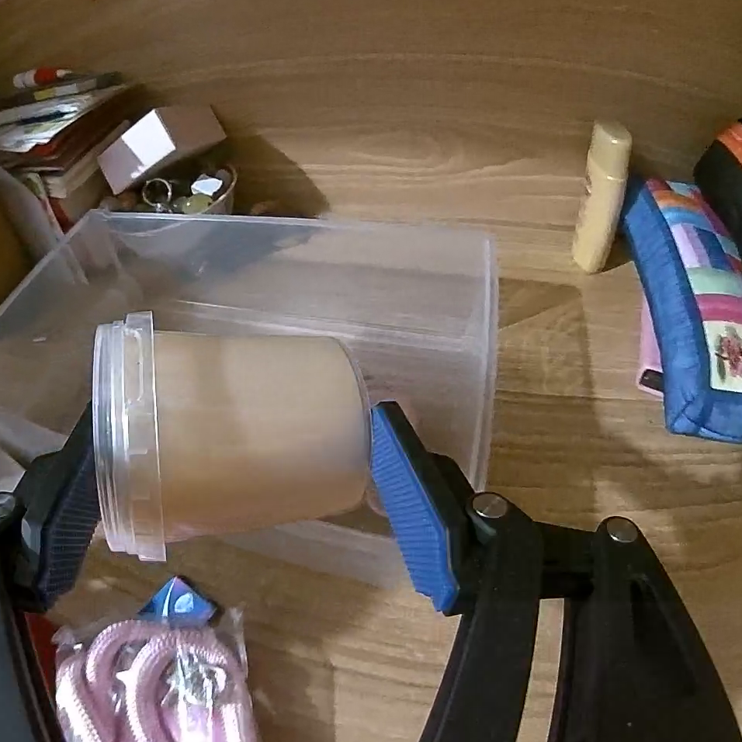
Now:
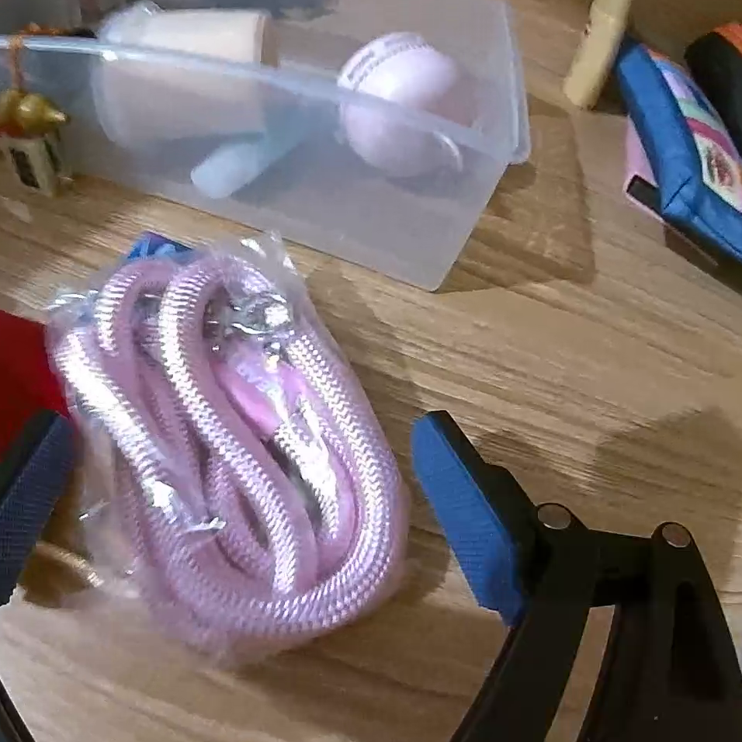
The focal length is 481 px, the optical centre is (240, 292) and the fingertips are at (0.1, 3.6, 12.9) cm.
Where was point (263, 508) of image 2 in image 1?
out of view
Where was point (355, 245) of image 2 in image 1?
[351, 560]
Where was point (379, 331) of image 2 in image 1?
[366, 638]
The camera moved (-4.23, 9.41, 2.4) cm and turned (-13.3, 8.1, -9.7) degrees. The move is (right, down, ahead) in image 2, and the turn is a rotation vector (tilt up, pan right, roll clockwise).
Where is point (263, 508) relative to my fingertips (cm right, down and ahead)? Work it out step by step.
In image 1: out of view, so can't triangulate
Depth ≈ 10.9 cm
Right of the camera ≈ 0.6 cm
Down from the camera ≈ 5.3 cm
From the fingertips = (right, down, depth) − fingertips = (0.6, 5.3, 10.9) − (0.1, 3.6, 12.9) = (0.5, 1.7, -2.0) cm
Between the fingers? maybe
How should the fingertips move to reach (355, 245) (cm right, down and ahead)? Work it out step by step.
In image 1: (351, 560)
Lens distortion: too large to triangulate
Depth ≈ 17.4 cm
Right of the camera = (x − centre x) × depth ÷ focal length = (355 − 240) × 17.4 ÷ 481 = 4.2 cm
Down from the camera = (y − centre y) × depth ÷ focal length = (245 − 292) × 17.4 ÷ 481 = -1.7 cm
From the fingertips = (right, down, depth) − fingertips = (4.2, -1.7, 17.4) − (0.1, 3.6, 12.9) = (4.1, -5.3, 4.5) cm
Between the fingers? no
